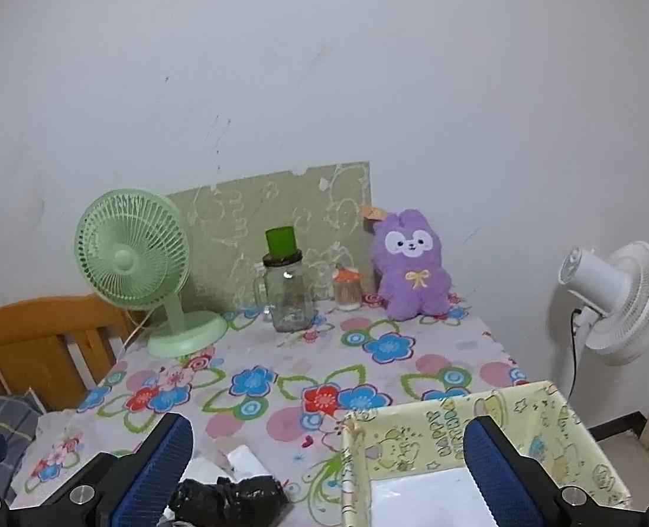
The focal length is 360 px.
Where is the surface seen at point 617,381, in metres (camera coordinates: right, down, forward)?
(0.992, 0.350, 0.885)

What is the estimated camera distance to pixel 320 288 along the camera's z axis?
784 millimetres

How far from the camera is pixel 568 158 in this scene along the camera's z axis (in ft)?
2.280

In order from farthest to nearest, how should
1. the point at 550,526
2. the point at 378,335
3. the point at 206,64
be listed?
the point at 206,64
the point at 378,335
the point at 550,526

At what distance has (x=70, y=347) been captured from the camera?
807 millimetres

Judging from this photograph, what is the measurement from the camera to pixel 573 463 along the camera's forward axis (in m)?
0.204

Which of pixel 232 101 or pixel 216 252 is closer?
pixel 232 101

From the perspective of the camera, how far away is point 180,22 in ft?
2.010

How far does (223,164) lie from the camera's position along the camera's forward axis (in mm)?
710

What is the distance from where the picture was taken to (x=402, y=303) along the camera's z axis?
632 mm

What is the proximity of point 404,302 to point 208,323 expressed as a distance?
15.06 inches

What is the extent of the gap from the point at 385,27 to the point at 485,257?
1.786 feet

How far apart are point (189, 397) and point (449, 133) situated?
0.688 m

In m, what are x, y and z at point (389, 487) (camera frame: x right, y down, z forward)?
(0.061, 0.203, 0.284)

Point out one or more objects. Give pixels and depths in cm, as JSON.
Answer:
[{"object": "white floor fan", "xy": [620, 299], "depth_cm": 57.3}, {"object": "purple plush rabbit", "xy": [411, 275], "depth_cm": 63.5}, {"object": "yellow patterned box", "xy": [449, 429], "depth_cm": 27.7}]

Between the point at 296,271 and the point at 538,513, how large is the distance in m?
0.589

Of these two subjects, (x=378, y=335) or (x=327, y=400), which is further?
(x=378, y=335)

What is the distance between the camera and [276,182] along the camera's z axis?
72.3 centimetres
